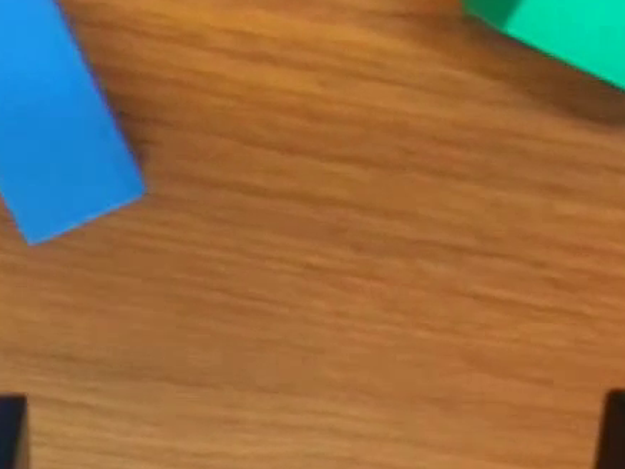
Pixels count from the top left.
Check: the spot at (318, 238) nearer than 60 cm to camera?
Answer: Yes
Could you check if the spot at (292, 369) is closer to the camera than 60 cm?
Answer: Yes
Compare the spot at (351, 463) with the spot at (511, 57): which one is closer to the camera?
Answer: spot at (511, 57)
What depth does the camera see the spot at (442, 432) at? I need it in centimetres. Digits only.
Answer: 28.1
I'd like to know the distance between the spot at (351, 463) and the spot at (140, 316). I need it in centimetres. Digits only.
Answer: 7.1
Camera distance of the spot at (140, 316)? I need it in centimetres. Digits only.
Answer: 26.0
